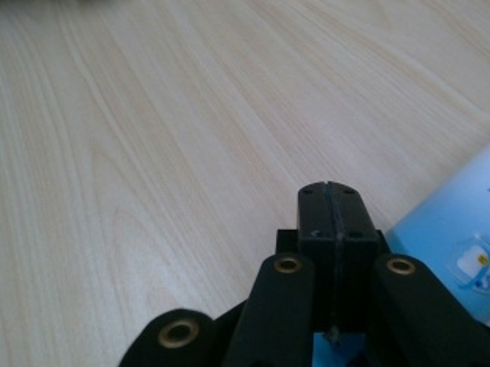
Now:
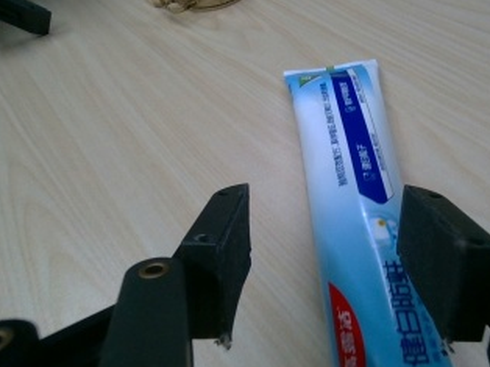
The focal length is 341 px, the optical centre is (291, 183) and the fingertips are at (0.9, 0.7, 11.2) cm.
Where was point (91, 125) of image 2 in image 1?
[188, 112]
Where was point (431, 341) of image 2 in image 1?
out of view
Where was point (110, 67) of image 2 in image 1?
[207, 36]
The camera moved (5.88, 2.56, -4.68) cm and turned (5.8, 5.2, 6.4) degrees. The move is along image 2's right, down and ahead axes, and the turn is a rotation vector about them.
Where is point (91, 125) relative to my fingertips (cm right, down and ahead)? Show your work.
In image 1: (188, 112)
Lens distortion: small
Without the rotation = (188, 112) rotated by (-5.8, -5.2, -6.4) degrees = (149, 159)
Parallax in x = 149 - 91 = 58 px
Pixels from centre = 149 - 291 = -142 px
Depth = (focal length · move right - pixels from centre · move ahead) / parallax = (341 · 5.88 - (-142) · (-4.68)) / 58 = (2005.08 - 664.56) / 58 = 1340.52 / 58 = 23.1 cm
Right of the camera ≈ -13.7 cm
Down from the camera ≈ -4.0 cm
From the fingertips = (right, down, depth) - fingertips = (-13.7, -4.0, 23.1) - (0.9, 0.7, 11.2) = (-14.6, -4.7, 11.9) cm
If I closed now, would that point be between the fingertips? no
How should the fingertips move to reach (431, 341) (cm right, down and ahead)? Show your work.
In image 1: out of view, so can't triangulate
Estimated depth ≈ 9.4 cm
Right of the camera = (x - centre x) · depth / focal length = (431 - 291) · 9.4 / 341 = 3.9 cm
Down from the camera = (y - centre y) · depth / focal length = (341 - 183) · 9.4 / 341 = 4.4 cm
From the fingertips = (right, down, depth) - fingertips = (3.9, 4.4, 9.4) - (0.9, 0.7, 11.2) = (3.0, 3.7, -1.8) cm
If I closed now, would that point be between the fingertips? no
